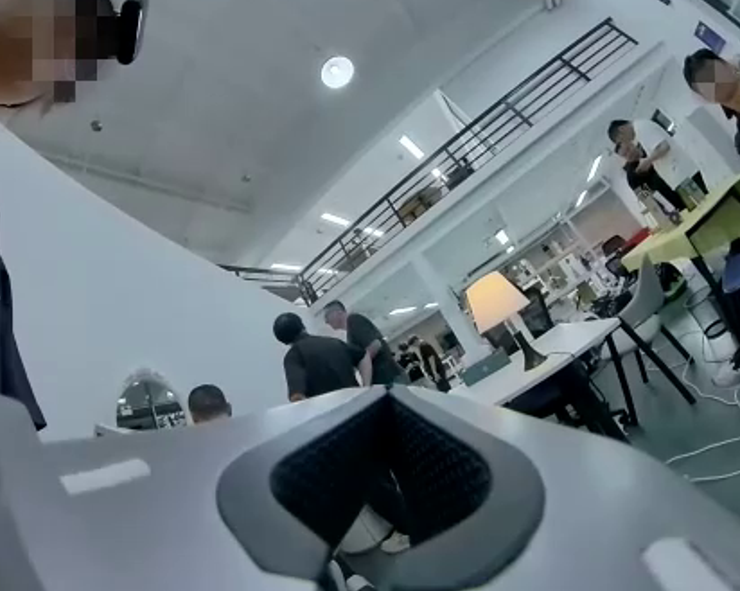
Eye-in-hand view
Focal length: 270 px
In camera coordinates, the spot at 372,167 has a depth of 563.2 centimeters.
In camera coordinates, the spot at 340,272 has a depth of 542.4 centimeters.
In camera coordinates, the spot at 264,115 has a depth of 411.2 centimeters.
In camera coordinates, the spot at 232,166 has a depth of 474.9 centimeters.
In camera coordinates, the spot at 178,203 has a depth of 495.9 centimeters.
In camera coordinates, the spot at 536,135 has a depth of 293.7 centimeters.
